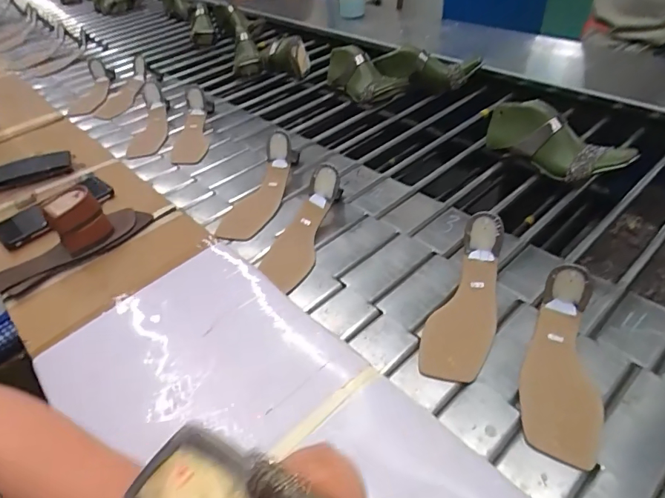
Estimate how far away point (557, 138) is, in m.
0.671
